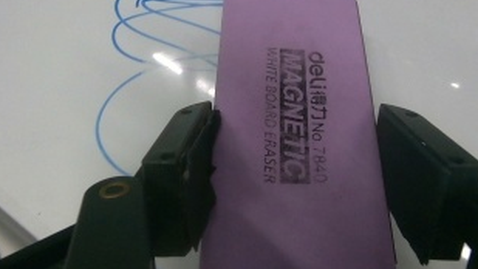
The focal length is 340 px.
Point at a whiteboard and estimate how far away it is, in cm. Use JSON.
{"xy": [58, 96], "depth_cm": 13.7}
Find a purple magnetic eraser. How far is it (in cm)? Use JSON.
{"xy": [299, 243], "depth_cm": 7.8}
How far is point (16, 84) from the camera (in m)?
0.139
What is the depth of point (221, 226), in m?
0.080
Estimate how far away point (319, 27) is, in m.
0.103
